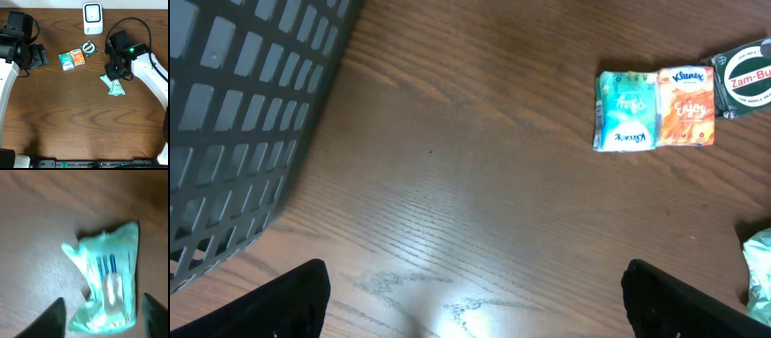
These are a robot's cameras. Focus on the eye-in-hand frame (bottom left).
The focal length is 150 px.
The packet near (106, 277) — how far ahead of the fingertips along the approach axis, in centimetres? 4.6 cm
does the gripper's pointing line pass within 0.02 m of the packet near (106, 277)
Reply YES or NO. YES
